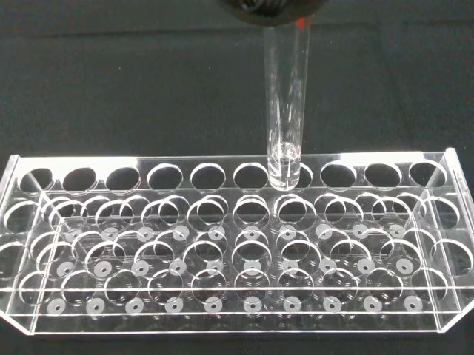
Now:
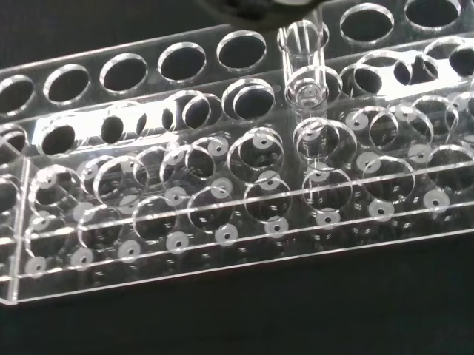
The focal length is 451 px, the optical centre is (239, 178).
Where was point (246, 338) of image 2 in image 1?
out of view
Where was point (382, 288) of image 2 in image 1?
out of view
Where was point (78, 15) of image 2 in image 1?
[102, 110]
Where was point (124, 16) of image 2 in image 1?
[141, 117]
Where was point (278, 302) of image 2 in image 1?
out of view
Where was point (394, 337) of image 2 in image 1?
out of view
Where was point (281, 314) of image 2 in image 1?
out of view
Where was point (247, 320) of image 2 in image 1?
out of view
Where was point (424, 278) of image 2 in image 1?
out of view
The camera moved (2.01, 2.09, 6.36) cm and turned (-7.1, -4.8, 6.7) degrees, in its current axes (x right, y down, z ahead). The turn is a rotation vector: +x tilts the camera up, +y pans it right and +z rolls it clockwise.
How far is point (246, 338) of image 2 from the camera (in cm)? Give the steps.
Match in image 1: out of view, so can't triangulate
Estimated depth ≈ 19.7 cm
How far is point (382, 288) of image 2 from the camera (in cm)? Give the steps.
Match in image 1: out of view, so can't triangulate
Estimated depth ≈ 19.8 cm
